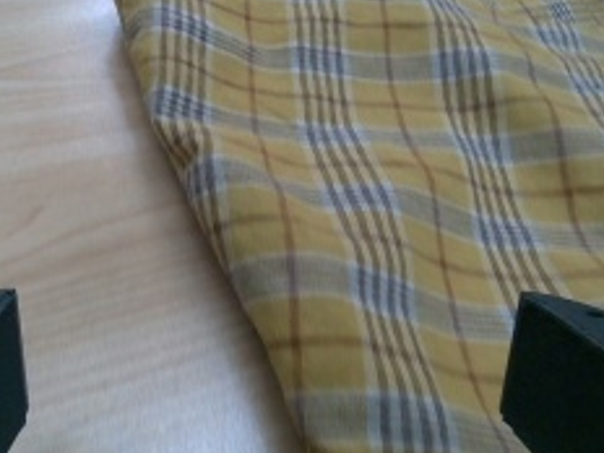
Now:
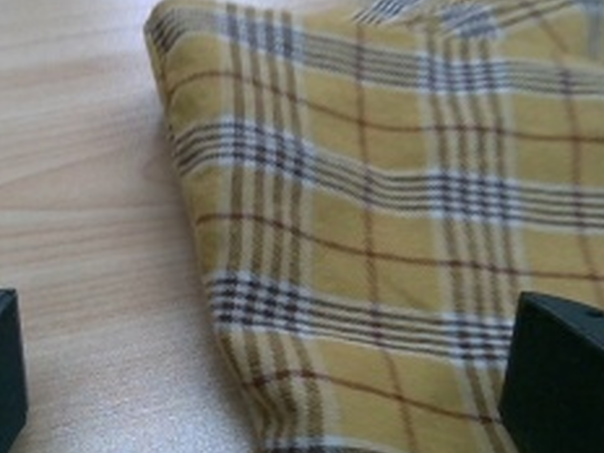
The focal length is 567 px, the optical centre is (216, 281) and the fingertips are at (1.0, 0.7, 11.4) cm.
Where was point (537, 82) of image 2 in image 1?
out of view
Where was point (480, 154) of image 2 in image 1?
[323, 34]
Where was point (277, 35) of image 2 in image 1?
out of view
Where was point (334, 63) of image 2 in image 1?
out of view
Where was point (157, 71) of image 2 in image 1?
out of view
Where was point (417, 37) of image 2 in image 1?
out of view
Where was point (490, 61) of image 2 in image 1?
out of view
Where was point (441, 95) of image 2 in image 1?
[300, 2]
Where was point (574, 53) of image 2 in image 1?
out of view
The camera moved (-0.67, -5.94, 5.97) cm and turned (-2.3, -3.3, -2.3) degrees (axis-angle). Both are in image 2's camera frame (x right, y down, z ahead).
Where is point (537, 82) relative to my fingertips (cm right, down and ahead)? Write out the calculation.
In image 1: out of view, so can't triangulate
Depth ~ 12.5 cm
Right of the camera = (x - centre x) * depth / focal length = (537 - 216) * 12.5 / 567 = 7.1 cm
Down from the camera = (y - centre y) * depth / focal length = (82 - 281) * 12.5 / 567 = -4.4 cm
Offset = (right, down, depth) - fingertips = (7.1, -4.4, 12.5) - (1.0, 0.7, 11.4) = (6.1, -5.1, 1.1) cm
Would the fingertips close on that exact spot? no
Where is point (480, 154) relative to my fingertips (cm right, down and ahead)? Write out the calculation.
In image 1: (323, 34)
Lens distortion: small
Without the rotation = (323, 34) rotated by (2.3, 3.3, 2.3) degrees = (370, 8)
Shift in y = 8 - 154 = -146 px
Pixels from centre = 8 - 281 = -273 px
Depth = (focal length * move down - pixels from centre * move ahead) / shift = (567 * (-5.94) - (-273) * 5.97) / (-146) = (-3367.98 - (-1629.81)) / (-146) = -1738.17 / (-146) = 11.9 cm
Right of the camera = (x - centre x) * depth / focal length = (480 - 216) * 11.9 / 567 = 5.5 cm
Down from the camera = (y - centre y) * depth / focal length = (154 - 281) * 11.9 / 567 = -2.7 cm
Offset = (right, down, depth) - fingertips = (5.5, -2.7, 11.9) - (1.0, 0.7, 11.4) = (4.5, -3.4, 0.5) cm
Would the fingertips close on that exact spot? no
